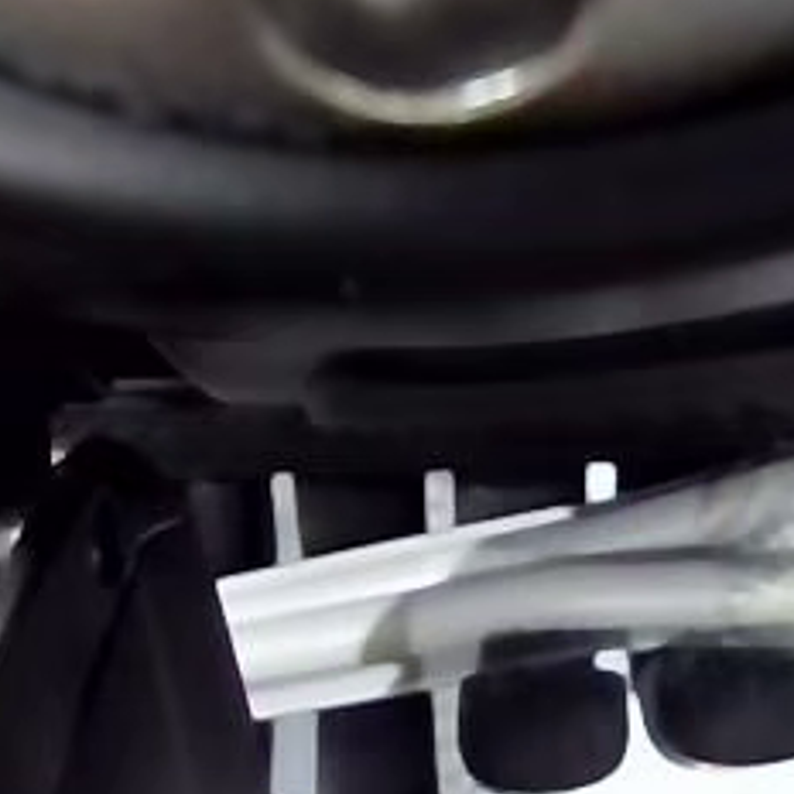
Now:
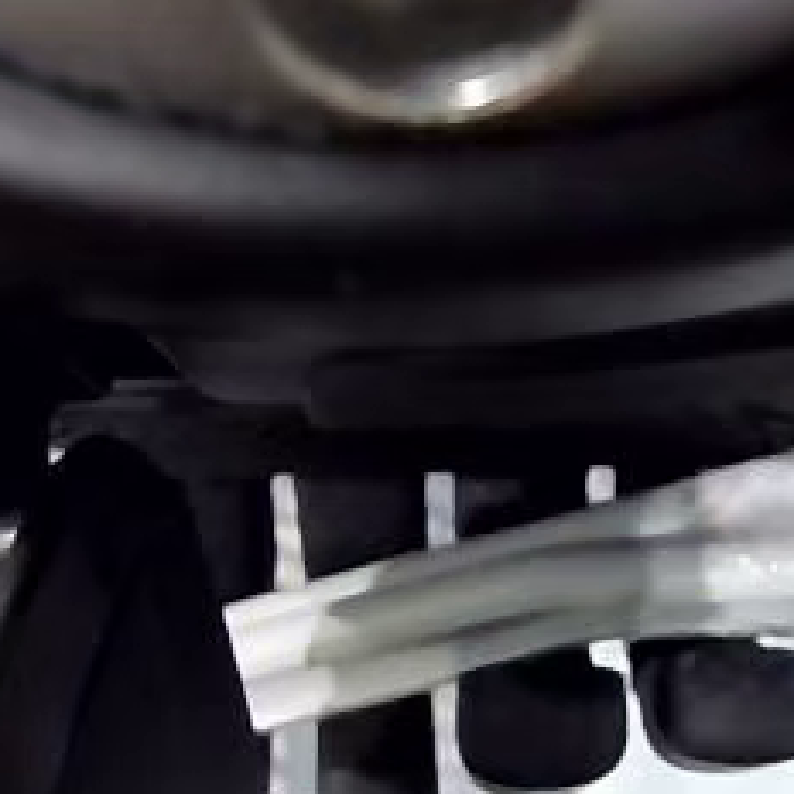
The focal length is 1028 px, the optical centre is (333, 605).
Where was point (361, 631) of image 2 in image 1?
moved
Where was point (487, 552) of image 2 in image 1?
moved
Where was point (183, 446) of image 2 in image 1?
on the gripper
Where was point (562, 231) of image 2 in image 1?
on the gripper
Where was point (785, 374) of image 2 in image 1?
on the gripper
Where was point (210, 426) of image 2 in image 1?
on the gripper
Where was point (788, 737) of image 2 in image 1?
on the gripper
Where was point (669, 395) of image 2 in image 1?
on the gripper
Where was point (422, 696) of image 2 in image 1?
on the gripper
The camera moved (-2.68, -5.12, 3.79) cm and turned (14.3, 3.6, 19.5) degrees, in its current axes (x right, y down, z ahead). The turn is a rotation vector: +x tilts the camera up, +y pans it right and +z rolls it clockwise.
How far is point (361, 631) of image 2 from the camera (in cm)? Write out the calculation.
In image 1: it moved, so can't triangulate
Estimated depth ≈ 10.3 cm
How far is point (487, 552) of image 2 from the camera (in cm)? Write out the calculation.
In image 1: it moved, so can't triangulate
Estimated depth ≈ 9.7 cm
